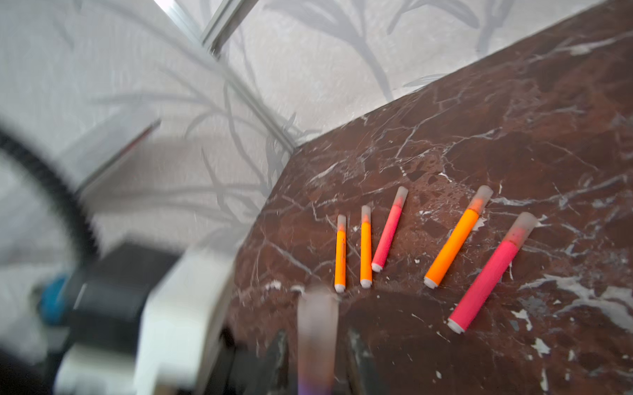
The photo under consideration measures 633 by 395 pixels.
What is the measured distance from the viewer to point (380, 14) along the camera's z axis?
1.700ft

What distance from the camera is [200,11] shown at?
64.8 cm

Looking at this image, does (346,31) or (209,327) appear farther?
(346,31)

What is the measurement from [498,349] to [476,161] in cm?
22.4

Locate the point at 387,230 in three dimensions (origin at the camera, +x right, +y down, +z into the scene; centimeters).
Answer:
(10.1, 4.6, 34.1)

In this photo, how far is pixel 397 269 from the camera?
307 mm

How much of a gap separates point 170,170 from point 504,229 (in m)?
0.684

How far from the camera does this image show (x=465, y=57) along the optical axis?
51.5 cm

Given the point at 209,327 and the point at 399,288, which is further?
the point at 399,288

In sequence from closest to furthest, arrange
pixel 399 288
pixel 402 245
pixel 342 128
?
1. pixel 399 288
2. pixel 402 245
3. pixel 342 128

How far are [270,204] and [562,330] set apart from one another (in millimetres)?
605

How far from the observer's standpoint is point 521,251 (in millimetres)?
237

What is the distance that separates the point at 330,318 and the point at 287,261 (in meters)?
0.390

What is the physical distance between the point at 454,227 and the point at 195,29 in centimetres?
80.4

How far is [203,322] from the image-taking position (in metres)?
0.074

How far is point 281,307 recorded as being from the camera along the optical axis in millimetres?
399

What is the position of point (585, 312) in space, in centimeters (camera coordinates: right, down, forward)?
(20.9, 8.4, 18.5)

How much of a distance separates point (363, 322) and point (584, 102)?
36.3cm

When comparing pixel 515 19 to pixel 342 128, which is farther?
pixel 342 128

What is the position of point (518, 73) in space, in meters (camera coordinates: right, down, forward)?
(0.321, -0.185, 0.387)

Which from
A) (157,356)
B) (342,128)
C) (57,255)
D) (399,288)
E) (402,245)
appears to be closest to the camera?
(157,356)

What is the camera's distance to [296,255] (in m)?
0.463

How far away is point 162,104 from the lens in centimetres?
61.8
